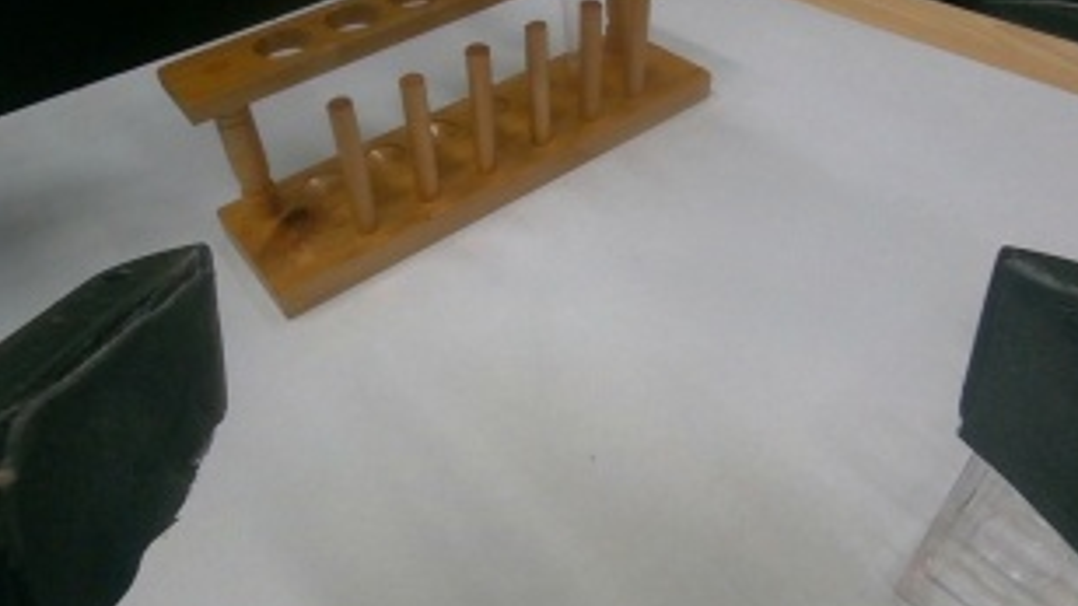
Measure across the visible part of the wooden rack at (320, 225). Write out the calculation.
True span: about 19.8 cm
Edges: (241, 184), (649, 6)
Span in the image = sqrt((649 - 241)^2 + (184 - 6)^2) = 445 px
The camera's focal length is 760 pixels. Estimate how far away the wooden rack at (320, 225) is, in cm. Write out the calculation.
Depth = focal length * true span / span in the image = 760 * 19.8 / 445 = 33.8 cm
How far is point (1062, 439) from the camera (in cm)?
7.4
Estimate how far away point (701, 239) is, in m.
0.32
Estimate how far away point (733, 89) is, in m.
0.40
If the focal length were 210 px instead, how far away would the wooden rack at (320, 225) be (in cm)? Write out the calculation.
Depth = focal length * true span / span in the image = 210 * 19.8 / 445 = 9.3 cm
